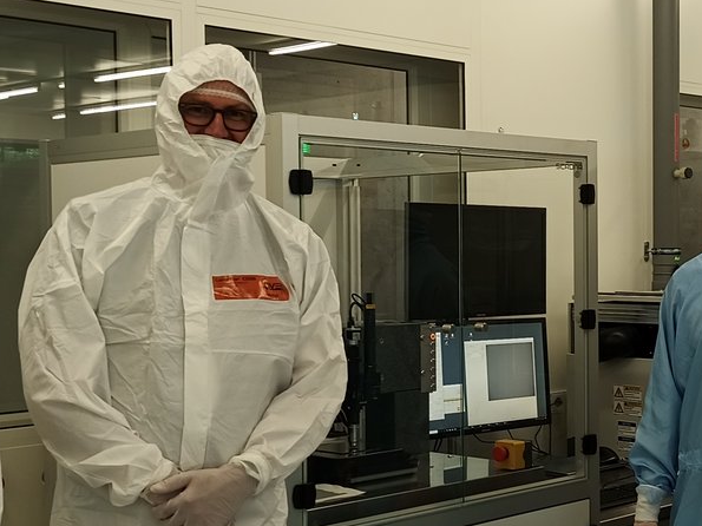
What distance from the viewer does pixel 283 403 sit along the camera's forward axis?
2.42 m

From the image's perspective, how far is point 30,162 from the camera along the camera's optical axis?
341cm

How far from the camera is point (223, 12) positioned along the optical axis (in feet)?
11.9

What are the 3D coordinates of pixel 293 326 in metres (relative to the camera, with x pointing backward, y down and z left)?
(-2.48, 0.12, 0.11)

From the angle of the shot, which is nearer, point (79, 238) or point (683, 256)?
point (79, 238)

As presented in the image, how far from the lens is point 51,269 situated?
7.73ft

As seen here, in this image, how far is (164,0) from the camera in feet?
11.5

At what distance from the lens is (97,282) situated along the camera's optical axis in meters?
2.36

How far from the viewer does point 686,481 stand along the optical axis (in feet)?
8.84

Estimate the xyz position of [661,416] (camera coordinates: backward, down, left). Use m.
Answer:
(-2.80, 0.34, -0.69)

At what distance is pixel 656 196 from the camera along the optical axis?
4.65m

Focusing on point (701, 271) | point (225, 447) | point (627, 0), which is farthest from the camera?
point (627, 0)

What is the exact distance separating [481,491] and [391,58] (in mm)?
1657

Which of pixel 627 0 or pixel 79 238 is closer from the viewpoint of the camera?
pixel 79 238

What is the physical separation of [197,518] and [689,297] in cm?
121

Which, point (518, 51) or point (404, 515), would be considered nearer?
point (404, 515)

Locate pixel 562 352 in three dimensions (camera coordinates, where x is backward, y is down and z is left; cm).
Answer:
(-313, 22, -52)

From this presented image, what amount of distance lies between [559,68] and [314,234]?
2145 mm

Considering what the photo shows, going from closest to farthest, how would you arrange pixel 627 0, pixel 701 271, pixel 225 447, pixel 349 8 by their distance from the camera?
1. pixel 225 447
2. pixel 701 271
3. pixel 349 8
4. pixel 627 0

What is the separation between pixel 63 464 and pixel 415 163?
3.30ft

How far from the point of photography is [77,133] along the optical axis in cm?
351

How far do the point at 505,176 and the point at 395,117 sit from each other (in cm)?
112

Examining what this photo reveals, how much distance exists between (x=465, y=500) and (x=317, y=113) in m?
1.48
